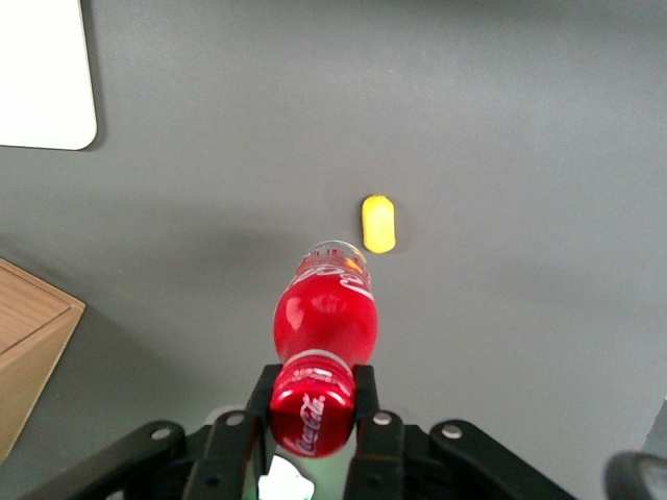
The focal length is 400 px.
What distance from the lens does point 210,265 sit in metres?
0.601

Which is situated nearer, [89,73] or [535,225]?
[89,73]

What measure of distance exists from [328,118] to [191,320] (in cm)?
37.4

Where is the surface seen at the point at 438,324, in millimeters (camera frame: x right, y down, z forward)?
(157, 117, 633)

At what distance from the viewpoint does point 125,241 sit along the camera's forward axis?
589 mm

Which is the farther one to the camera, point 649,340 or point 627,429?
point 627,429

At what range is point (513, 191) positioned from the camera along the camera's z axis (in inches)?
22.23

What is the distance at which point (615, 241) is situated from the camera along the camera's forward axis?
0.589 metres

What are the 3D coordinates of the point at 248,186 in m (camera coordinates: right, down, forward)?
(-0.126, -0.089, 0.563)

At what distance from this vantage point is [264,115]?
0.532m

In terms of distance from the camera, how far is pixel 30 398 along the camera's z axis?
0.626 meters

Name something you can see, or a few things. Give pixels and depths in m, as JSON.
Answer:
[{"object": "bottle", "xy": [325, 318], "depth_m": 0.161}]

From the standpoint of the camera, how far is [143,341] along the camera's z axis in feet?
2.111

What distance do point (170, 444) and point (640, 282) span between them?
2.356 ft

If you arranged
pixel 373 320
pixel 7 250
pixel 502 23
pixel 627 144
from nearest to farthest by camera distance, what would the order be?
pixel 373 320 → pixel 502 23 → pixel 627 144 → pixel 7 250

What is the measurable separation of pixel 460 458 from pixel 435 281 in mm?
529

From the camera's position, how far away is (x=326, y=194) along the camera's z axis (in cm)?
56.6

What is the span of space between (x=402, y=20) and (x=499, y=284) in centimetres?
39.5
